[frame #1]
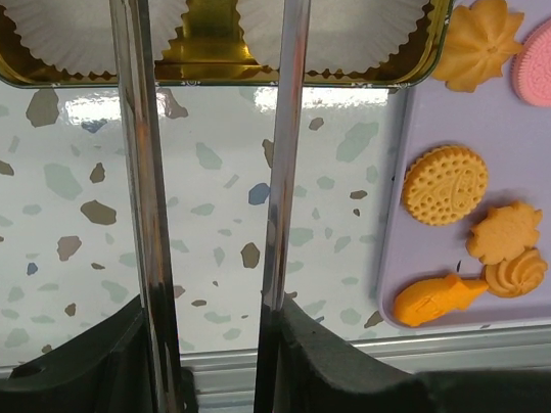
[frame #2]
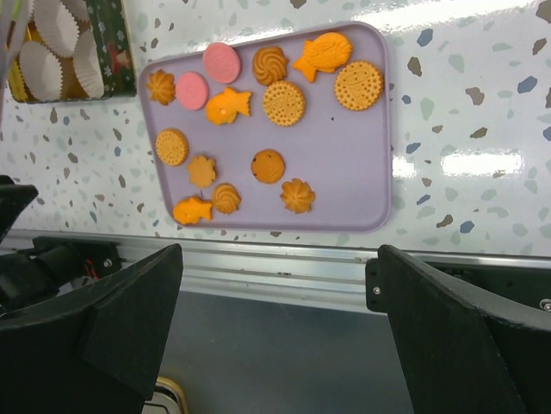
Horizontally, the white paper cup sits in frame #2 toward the left.
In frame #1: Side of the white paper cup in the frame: right.
